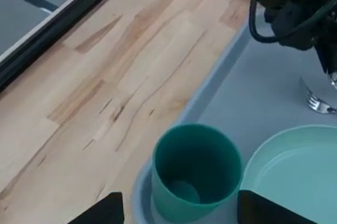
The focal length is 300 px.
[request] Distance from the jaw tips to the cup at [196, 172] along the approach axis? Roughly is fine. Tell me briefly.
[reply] Approximately 209 millimetres.
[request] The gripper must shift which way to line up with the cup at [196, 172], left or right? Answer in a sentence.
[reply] I'd say right.
